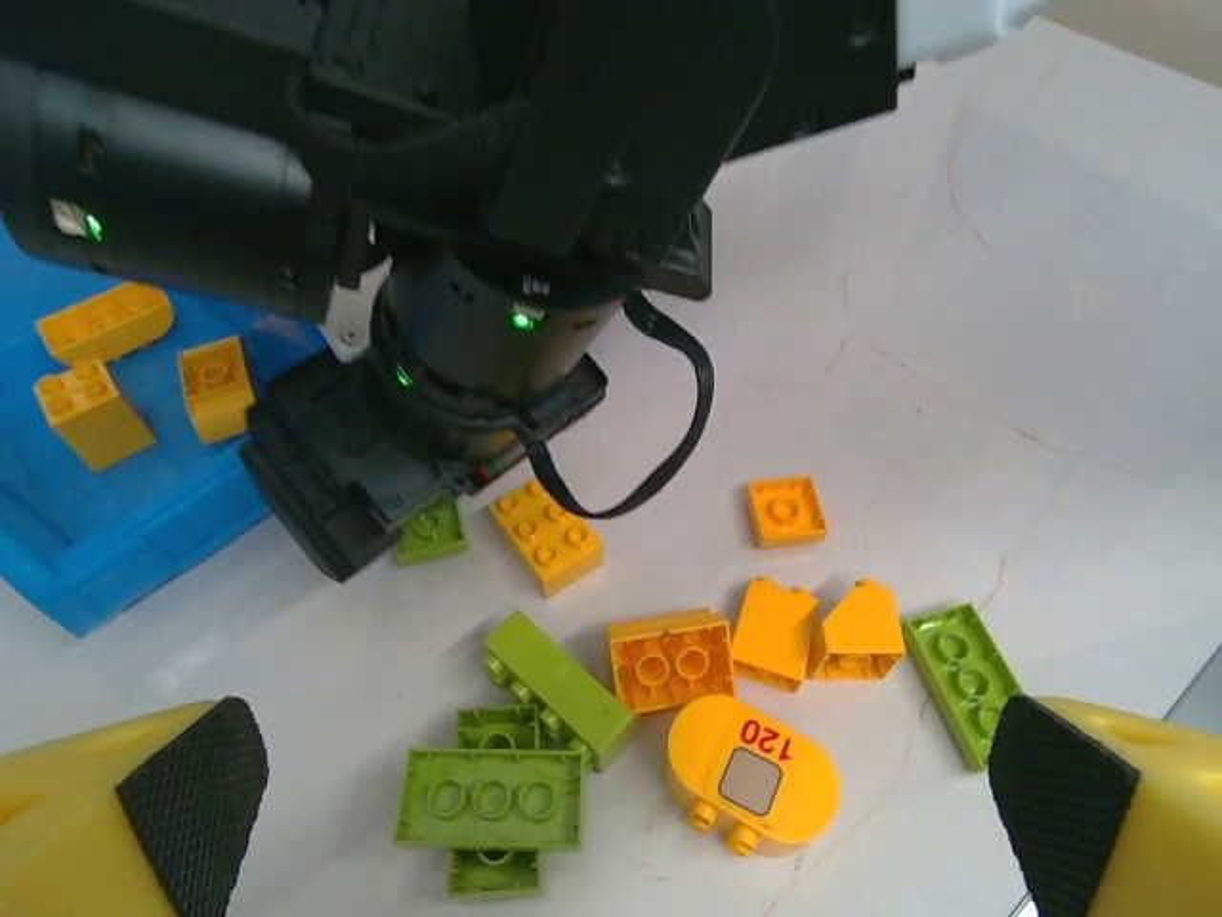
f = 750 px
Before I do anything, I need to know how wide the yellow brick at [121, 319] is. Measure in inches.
About 1.5 in across.
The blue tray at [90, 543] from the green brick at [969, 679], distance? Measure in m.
Around 0.359 m, point to point.
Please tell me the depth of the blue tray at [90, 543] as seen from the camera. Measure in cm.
About 29.3 cm.
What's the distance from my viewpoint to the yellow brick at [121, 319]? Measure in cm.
Close to 40.9 cm.
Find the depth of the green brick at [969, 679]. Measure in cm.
The camera is 30.9 cm from the green brick at [969, 679].
